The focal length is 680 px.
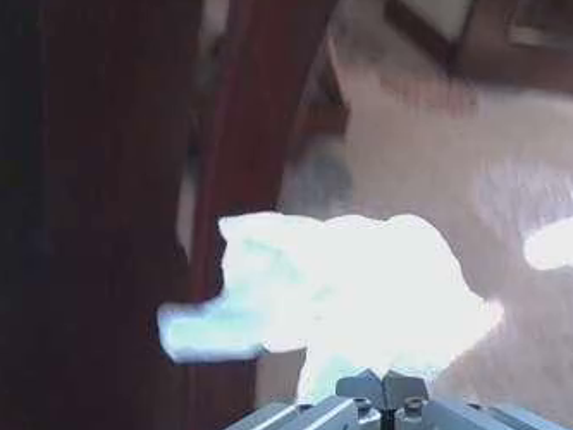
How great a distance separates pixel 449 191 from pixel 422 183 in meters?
0.063

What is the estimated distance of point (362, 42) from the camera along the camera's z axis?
2.095 m

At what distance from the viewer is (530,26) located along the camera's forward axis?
1943 mm

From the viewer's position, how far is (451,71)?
2.012 metres

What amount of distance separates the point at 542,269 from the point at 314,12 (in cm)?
99.9

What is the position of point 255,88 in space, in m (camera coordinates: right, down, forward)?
(-0.021, -0.089, 0.481)

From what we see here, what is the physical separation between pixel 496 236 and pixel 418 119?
49.3 centimetres

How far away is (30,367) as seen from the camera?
2.530 ft

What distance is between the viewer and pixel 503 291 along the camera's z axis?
119.8 cm

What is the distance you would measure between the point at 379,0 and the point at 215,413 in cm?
203.1

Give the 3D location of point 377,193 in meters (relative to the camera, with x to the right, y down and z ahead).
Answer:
(0.191, -0.044, 1.396)

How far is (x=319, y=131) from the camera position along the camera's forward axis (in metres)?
1.355

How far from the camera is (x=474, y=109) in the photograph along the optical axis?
6.100ft

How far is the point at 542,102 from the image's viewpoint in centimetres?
199.7

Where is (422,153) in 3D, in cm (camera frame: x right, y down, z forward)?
(32.2, -14.3, 157.6)

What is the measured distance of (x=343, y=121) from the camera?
134.4 cm

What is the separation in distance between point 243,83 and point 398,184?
99.9 cm

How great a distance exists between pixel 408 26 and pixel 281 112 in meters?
1.868
